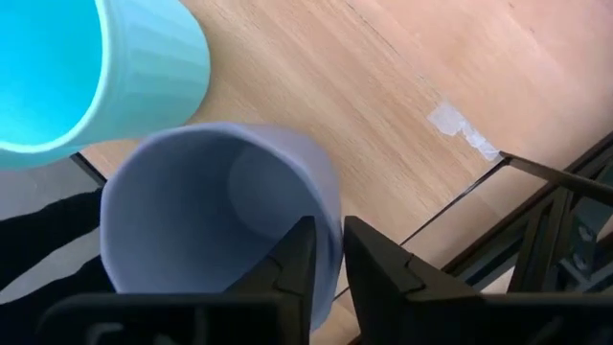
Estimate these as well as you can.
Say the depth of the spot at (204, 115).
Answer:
Around 19.9 centimetres.
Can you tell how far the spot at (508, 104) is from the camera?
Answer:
About 20.6 centimetres from the camera.
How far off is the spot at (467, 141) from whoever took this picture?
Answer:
Roughly 17.8 centimetres.
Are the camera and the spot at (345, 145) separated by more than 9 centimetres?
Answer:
Yes
